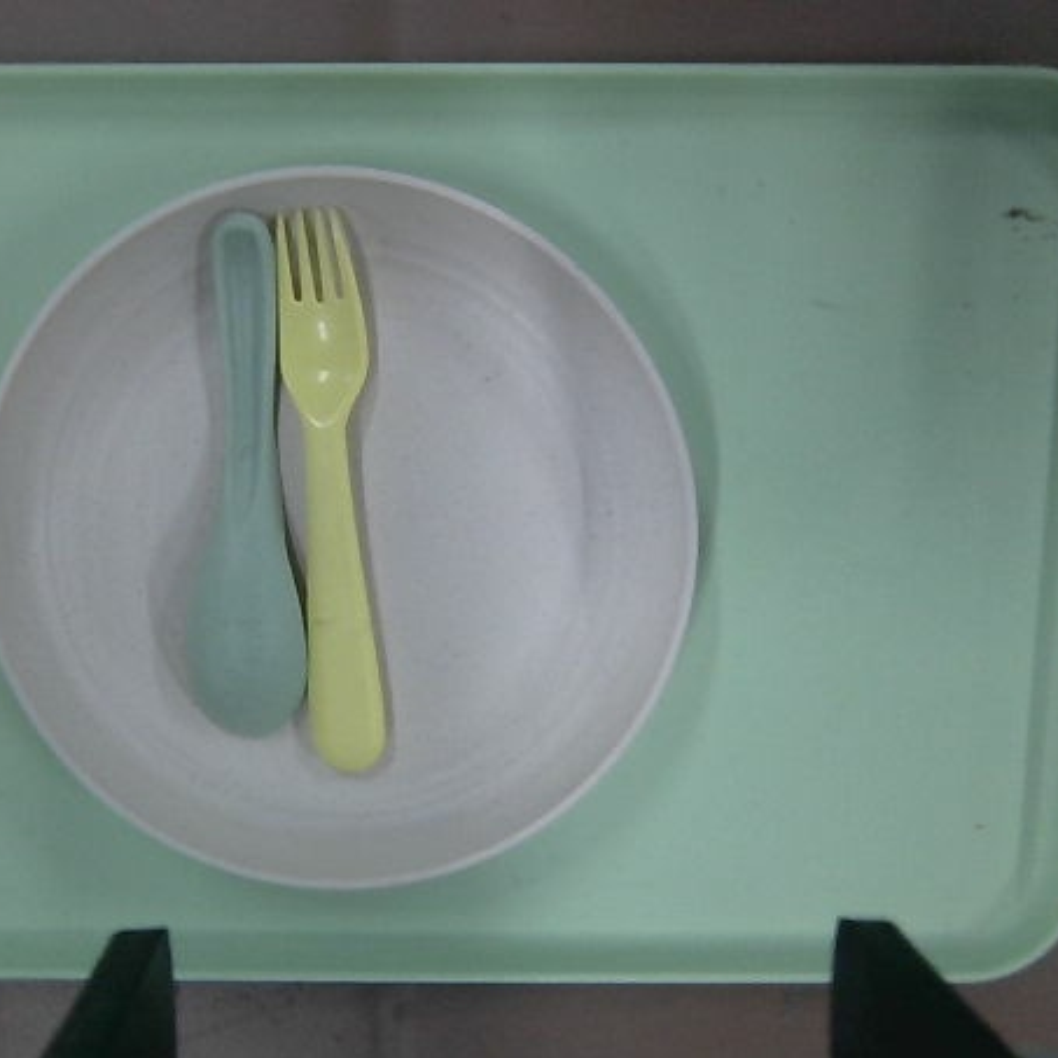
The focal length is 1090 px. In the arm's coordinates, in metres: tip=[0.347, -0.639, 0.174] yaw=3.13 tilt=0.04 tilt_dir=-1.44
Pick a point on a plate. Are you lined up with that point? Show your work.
Plate: pixel (521, 468)
Spot straight below the gripper: (460, 708)
Error right in the image ~ 0.019 m
Error up in the image ~ 0.072 m
Image right, in the arm's axes = (cos(yaw), sin(yaw)) = (cos(3.13), sin(3.13)) = (-1.000, 0.012)
Image up, in the arm's axes = (-sin(yaw), cos(yaw)) = (-0.012, -1.000)
Move = error right * image right + error up * image up = 0.019 * (-1.000, 0.012) + 0.072 * (-0.012, -1.000) = (-0.020, -0.072) m
New position = tip + move = (0.347, -0.639) + (-0.020, -0.072) = (0.327, -0.711) m
Length of the move = sqrt((-0.020)**2 + (-0.072)**2) = 0.075 m
Lined up (within 0.02 m)? 0.075 >= 0.02, so no
